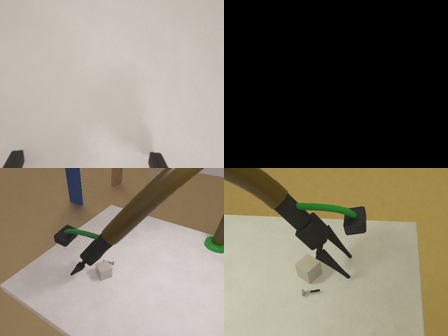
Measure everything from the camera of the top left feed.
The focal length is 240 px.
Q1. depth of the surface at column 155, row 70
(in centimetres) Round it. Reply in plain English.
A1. The surface at column 155, row 70 is at a depth of 13 cm.

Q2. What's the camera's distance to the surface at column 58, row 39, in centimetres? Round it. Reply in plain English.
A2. The z-distance from the camera to the surface at column 58, row 39 is 13 cm.

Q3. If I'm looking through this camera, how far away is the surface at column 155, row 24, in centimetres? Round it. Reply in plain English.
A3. Measured from the camera, the surface at column 155, row 24 is 14 cm away.

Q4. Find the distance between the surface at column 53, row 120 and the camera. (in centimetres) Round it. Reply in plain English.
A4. The surface at column 53, row 120 sits 12 cm from the camera.

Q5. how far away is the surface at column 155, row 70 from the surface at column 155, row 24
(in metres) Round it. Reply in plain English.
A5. The 3D distance between the surface at column 155, row 24 and the surface at column 155, row 70 comes to 0.03 m.

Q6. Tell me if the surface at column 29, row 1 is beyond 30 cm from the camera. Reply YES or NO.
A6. NO.

